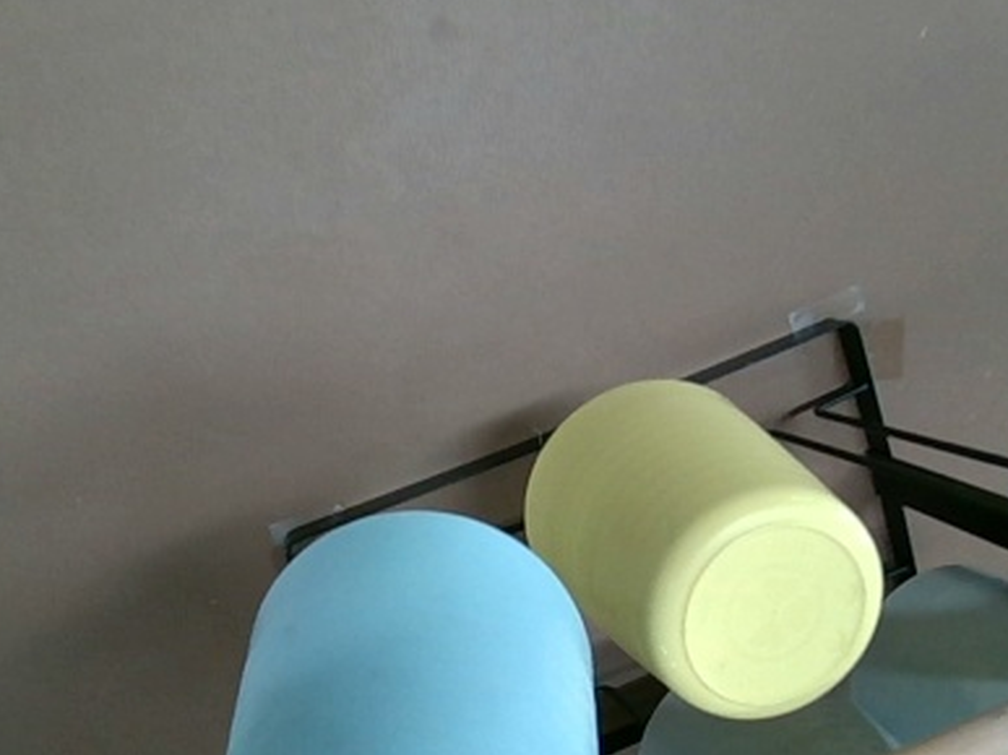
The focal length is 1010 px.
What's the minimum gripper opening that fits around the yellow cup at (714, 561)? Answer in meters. About 0.060 meters.
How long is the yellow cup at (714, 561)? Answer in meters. About 0.101 meters.
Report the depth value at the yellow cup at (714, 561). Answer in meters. About 0.221 meters.
